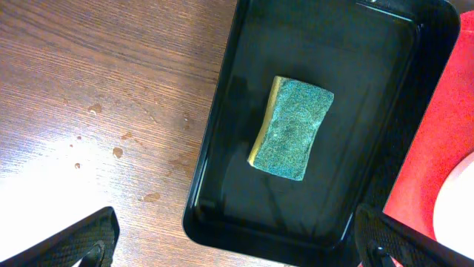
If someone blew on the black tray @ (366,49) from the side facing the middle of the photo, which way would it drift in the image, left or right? right
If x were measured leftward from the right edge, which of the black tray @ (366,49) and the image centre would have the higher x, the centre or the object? the centre
